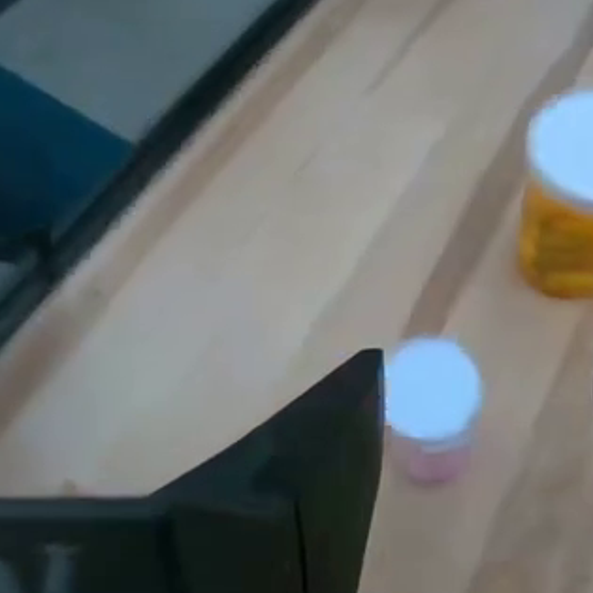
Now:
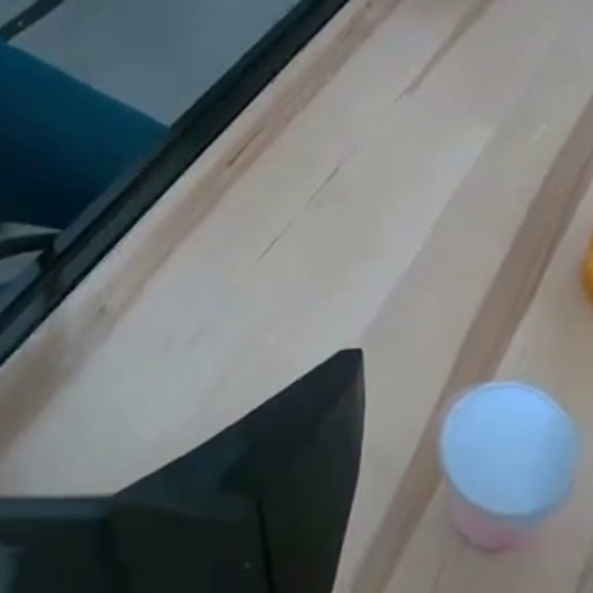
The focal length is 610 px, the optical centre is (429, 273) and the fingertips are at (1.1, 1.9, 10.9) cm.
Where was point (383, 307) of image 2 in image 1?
[342, 285]
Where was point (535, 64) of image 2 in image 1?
[482, 66]
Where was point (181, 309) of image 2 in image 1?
[167, 291]
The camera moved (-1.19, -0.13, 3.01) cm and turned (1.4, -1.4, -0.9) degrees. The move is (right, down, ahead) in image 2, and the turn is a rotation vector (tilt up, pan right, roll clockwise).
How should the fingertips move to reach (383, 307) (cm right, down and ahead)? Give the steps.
Same point in image 1: (342, 285)
Lens distortion: small
Corrected for the turn = (342, 285) rotated by (-1.4, 1.4, 0.9) degrees = (357, 299)
Disparity in x = 357 - 383 = -26 px
Pixels from centre = 357 - 429 = -72 px
Depth = (focal length × move right - pixels from centre × move ahead) / disparity = (610 × (-1.19) - (-72) × 3.01) / (-26) = (-725.9 - (-216.72)) / (-26) = -509.18 / (-26) = 19.6 cm
Right of the camera = (x - centre x) × depth / focal length = (383 - 429) × 19.6 / 610 = -1.5 cm
Down from the camera = (y - centre y) × depth / focal length = (307 - 273) × 19.6 / 610 = 1.1 cm
From the fingertips = (right, down, depth) - fingertips = (-1.5, 1.1, 19.6) - (1.1, 1.9, 10.9) = (-2.6, -0.8, 8.7) cm
Between the fingers? no
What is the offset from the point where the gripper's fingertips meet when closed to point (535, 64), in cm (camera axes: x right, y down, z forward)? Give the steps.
Same point in image 1: (482, 66)
Lens distortion: small
Corrected for the turn = (482, 66) rotated by (-1.4, 1.4, 0.9) degrees = (500, 83)
Disparity in x = 500 - 535 = -35 px
Pixels from centre = 500 - 429 = 71 px
Depth = (focal length × move right - pixels from centre × move ahead) / disparity = (610 × (-1.19) - 71 × 3.01) / (-35) = (-725.9 - 213.71) / (-35) = -939.61 / (-35) = 26.8 cm
Right of the camera = (x - centre x) × depth / focal length = (535 - 429) × 26.8 / 610 = 4.7 cm
Down from the camera = (y - centre y) × depth / focal length = (64 - 273) × 26.8 / 610 = -9.2 cm
From the fingertips = (right, down, depth) - fingertips = (4.7, -9.2, 26.8) - (1.1, 1.9, 10.9) = (3.6, -11.1, 15.9) cm
Between the fingers? no
